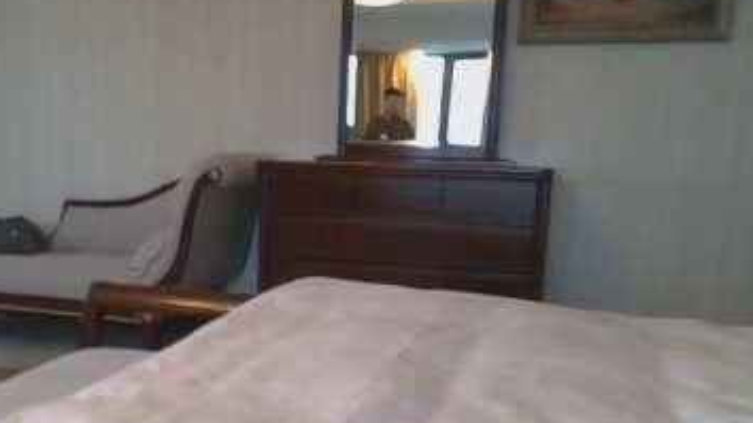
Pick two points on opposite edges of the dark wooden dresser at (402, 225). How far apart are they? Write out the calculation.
Physical size ≈ 107.2 cm
Edge pixels: (260, 220), (545, 232)
Size in the image = √((545 − 260)² + (232 − 220)²) = 285 px
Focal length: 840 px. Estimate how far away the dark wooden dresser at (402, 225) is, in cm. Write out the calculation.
Depth = focal length × physical size ÷ size in the image = 840 × 107.2 ÷ 285 = 316.0 cm
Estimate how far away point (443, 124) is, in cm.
343.7
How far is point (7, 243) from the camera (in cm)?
383.3
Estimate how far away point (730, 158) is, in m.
3.146
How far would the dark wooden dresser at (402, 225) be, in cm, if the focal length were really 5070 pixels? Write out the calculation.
Depth = focal length × physical size ÷ size in the image = 5070 × 107.2 ÷ 285 = 1907.0 cm
